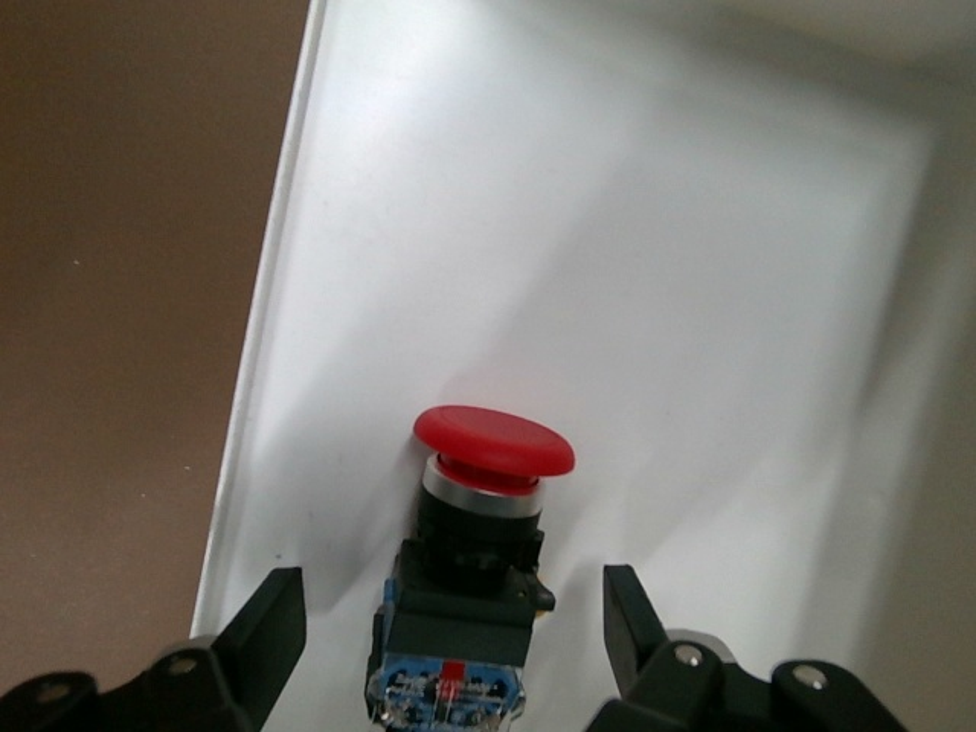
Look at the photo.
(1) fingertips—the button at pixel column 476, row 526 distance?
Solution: about 4.3 centimetres
